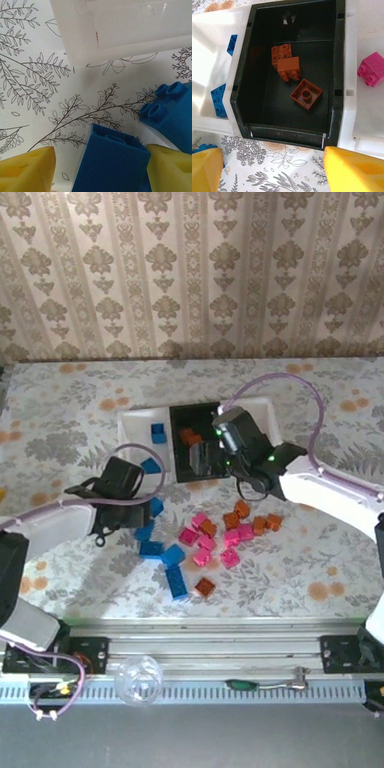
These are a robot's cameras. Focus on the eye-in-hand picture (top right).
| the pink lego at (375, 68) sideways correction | 12.5 centimetres to the right |
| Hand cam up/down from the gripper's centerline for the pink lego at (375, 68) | up |
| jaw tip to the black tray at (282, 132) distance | 9.6 centimetres |
